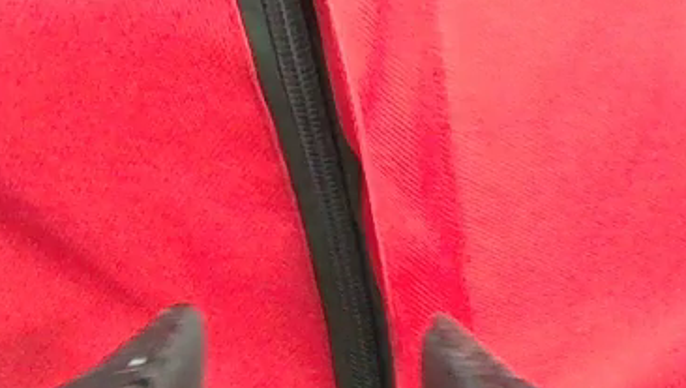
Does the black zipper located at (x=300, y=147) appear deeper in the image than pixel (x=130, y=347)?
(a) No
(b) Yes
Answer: (b)
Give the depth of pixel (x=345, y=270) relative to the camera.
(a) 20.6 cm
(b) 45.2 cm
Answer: (a)
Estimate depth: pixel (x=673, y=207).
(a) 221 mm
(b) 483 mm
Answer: (a)
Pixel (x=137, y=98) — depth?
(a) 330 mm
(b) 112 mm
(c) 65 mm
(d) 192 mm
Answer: (d)
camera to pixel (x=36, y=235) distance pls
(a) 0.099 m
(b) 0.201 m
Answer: (b)
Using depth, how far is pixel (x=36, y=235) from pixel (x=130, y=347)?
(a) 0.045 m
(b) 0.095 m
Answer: (b)
